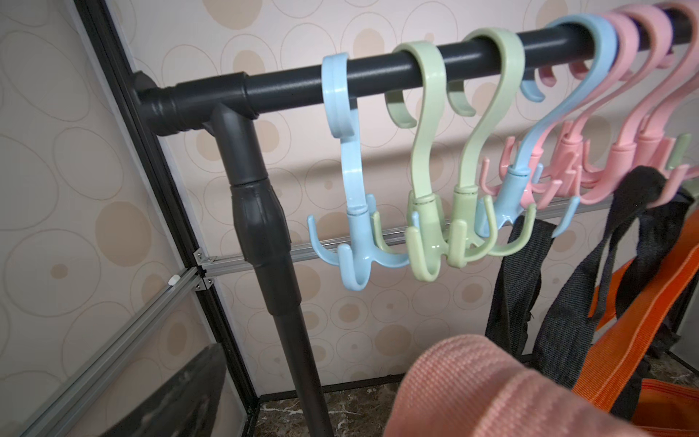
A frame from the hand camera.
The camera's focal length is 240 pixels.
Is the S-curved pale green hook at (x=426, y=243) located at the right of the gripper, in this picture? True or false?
True
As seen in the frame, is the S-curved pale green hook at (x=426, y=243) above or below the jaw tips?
Above
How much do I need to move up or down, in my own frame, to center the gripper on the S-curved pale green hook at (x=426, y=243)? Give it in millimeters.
up: 5
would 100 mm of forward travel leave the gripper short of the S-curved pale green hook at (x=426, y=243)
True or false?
False
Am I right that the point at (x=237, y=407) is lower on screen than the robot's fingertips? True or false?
True
